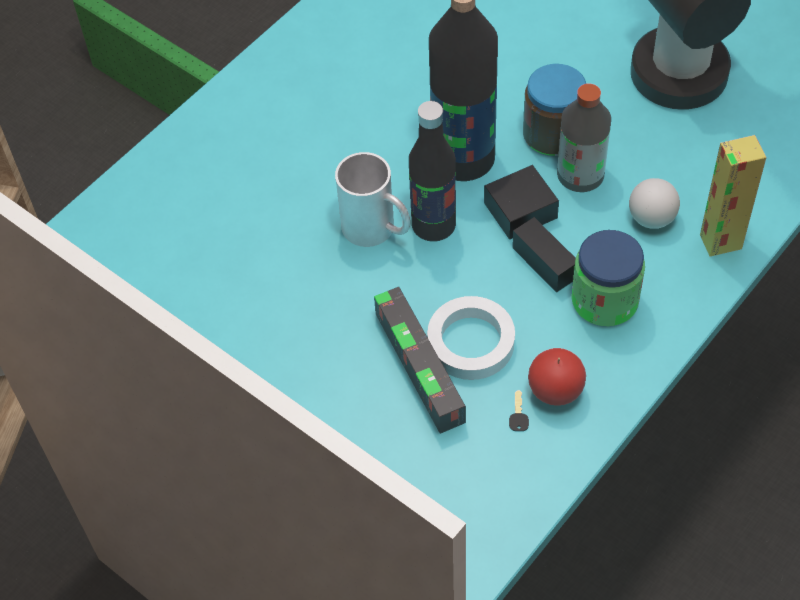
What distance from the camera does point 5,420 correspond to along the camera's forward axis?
2.838 metres

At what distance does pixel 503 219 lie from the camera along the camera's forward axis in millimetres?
1955

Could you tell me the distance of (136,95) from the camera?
3313 mm

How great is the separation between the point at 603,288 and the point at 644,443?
1024 mm

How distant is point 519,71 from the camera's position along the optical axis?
2.134 meters

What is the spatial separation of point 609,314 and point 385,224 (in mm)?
320

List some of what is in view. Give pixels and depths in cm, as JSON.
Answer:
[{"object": "ball", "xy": [654, 203], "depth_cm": 191.8}, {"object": "box", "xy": [732, 195], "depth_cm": 183.5}]

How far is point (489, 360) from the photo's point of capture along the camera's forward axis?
6.027ft

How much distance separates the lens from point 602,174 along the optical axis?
199.8 centimetres

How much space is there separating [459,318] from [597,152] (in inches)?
11.37

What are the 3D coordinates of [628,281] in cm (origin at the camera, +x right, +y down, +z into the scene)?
(28.1, -2.3, 181.0)

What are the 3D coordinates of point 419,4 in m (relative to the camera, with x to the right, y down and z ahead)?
(0.029, -0.445, 2.216)

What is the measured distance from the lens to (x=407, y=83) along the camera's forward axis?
213.0 centimetres

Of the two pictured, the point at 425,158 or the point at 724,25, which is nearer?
the point at 425,158

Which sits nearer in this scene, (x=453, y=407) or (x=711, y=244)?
(x=453, y=407)

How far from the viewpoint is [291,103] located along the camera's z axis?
211.7 cm

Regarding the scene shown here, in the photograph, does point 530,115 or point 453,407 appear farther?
point 530,115

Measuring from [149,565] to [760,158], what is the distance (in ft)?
4.000
